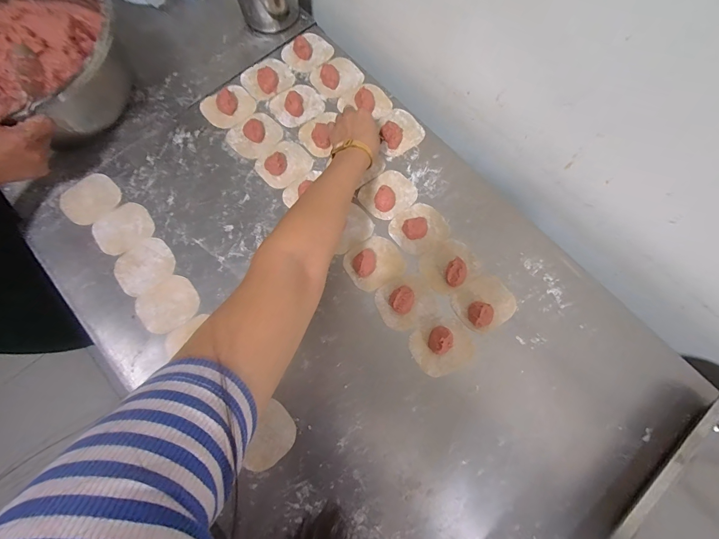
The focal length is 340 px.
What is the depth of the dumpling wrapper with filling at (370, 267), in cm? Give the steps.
Edge pixels: (350, 277), (397, 248)
True size ≈ 8.4 cm
Size in pixels = √((397 − 350)² + (277 − 248)²) = 55 px
Depth = focal length × true size / size in pixels = 340 × 8.4 / 55 = 51.9 cm
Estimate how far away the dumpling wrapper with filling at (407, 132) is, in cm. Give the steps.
Edge pixels: (384, 152), (423, 128)
True size ≈ 7.7 cm
Size in pixels = √((423 − 384)² + (152 − 128)²) = 46 px
Depth = focal length × true size / size in pixels = 340 × 7.7 / 46 = 56.9 cm
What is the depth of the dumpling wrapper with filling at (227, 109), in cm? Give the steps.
Edge pixels: (206, 119), (250, 95)
True size ≈ 8.6 cm
Size in pixels = √((250 − 206)² + (119 − 95)²) = 50 px
Depth = focal length × true size / size in pixels = 340 × 8.6 / 50 = 58.5 cm
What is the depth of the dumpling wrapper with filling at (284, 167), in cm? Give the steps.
Edge pixels: (265, 182), (305, 150)
True size ≈ 8.4 cm
Size in pixels = √((305 − 265)² + (182 − 150)²) = 51 px
Depth = focal length × true size / size in pixels = 340 × 8.4 / 51 = 56.0 cm
